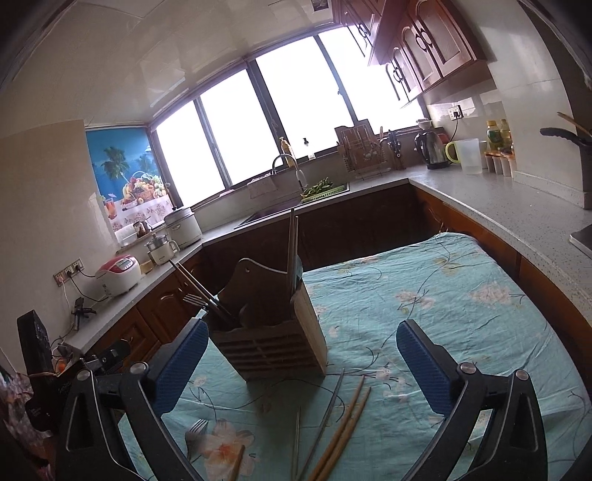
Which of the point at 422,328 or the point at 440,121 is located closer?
the point at 422,328

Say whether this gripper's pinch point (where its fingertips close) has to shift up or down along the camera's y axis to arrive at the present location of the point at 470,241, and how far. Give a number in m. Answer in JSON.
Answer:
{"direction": "up", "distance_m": 0.068}

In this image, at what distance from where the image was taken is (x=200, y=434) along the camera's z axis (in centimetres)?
24.1

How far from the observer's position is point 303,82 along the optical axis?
1.583 metres

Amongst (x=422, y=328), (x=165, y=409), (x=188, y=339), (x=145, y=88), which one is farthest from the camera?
(x=145, y=88)

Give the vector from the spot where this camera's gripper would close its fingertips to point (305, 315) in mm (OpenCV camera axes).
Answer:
(6, 44, 160)

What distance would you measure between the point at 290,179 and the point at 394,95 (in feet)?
3.720

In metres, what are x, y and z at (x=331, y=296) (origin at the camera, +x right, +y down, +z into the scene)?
(0.068, 0.092, 0.487)

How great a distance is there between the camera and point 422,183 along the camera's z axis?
90.1 centimetres

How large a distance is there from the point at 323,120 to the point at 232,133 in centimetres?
86.3

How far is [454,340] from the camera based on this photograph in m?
0.254

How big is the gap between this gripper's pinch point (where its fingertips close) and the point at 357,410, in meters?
0.198

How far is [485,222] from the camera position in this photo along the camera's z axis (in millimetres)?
417

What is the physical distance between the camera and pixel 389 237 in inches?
50.09

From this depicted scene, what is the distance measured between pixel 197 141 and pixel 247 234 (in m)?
1.348

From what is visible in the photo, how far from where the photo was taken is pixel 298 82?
158.7cm

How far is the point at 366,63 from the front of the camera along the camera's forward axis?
1311mm

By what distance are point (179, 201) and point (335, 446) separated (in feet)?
8.416

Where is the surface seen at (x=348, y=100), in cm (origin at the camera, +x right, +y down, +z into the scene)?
(40.9, -130.2, 158.6)

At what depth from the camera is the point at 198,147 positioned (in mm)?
1977

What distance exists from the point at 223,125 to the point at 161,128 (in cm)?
82.8

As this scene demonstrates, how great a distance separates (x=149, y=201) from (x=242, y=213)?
0.989 meters

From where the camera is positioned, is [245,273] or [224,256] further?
[224,256]

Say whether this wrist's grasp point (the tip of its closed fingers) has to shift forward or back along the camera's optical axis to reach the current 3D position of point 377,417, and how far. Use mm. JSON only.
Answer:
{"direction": "forward", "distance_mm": 78}

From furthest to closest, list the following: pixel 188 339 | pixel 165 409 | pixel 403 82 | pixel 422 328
pixel 403 82
pixel 422 328
pixel 188 339
pixel 165 409

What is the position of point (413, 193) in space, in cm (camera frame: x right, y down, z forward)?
(62.2, -33.1, 111.5)

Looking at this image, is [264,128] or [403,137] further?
[264,128]
